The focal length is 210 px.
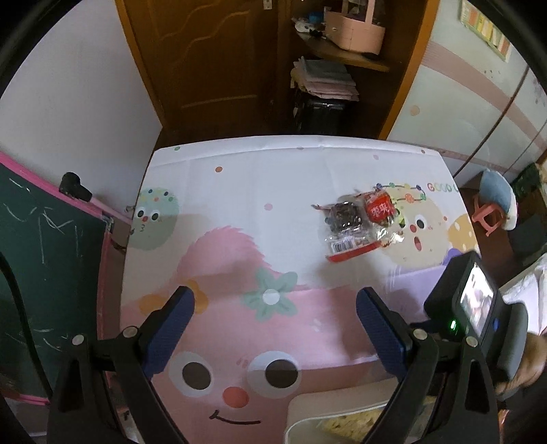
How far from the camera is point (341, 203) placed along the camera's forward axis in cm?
28.8

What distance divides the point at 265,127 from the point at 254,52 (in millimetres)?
537

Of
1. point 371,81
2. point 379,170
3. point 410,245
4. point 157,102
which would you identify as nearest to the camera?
point 410,245

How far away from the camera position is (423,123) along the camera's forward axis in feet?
2.17

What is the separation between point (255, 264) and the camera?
0.903ft

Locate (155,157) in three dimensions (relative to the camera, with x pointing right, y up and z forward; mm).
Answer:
(-236, 150, 360)

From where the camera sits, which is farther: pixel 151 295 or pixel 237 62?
pixel 237 62

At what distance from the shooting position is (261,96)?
1175mm

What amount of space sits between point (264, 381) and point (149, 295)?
0.648ft

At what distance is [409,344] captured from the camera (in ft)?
0.20

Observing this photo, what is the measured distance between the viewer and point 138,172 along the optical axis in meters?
1.04

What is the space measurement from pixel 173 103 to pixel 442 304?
62.46 inches

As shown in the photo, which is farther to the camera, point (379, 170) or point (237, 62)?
point (237, 62)

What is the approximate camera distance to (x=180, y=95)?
3.536 ft

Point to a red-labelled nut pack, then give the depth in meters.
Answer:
(379,213), 0.256 meters

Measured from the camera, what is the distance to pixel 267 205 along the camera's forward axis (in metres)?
0.31

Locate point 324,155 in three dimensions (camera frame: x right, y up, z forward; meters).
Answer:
(0.093, 0.135, 0.348)

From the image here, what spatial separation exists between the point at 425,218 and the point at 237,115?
1380 mm
